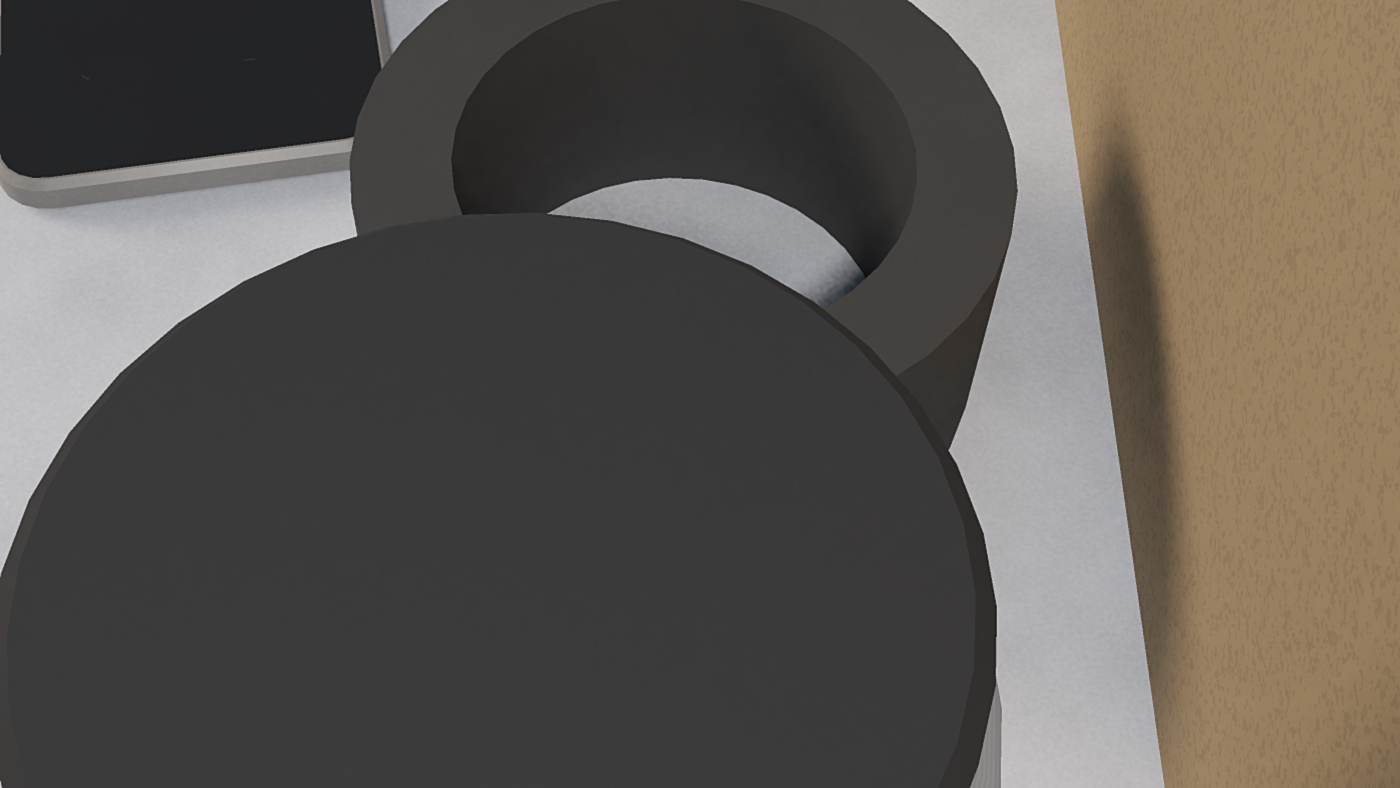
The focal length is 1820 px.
What's the camera depth reading for pixel (659, 560)?
14.2 cm.
What's the distance to pixel (229, 72) from the camera position?
35.9 cm.
i need the depth for pixel (980, 611)
14.1 cm.
From the camera, how far is pixel (165, 459)?
14.6 cm.
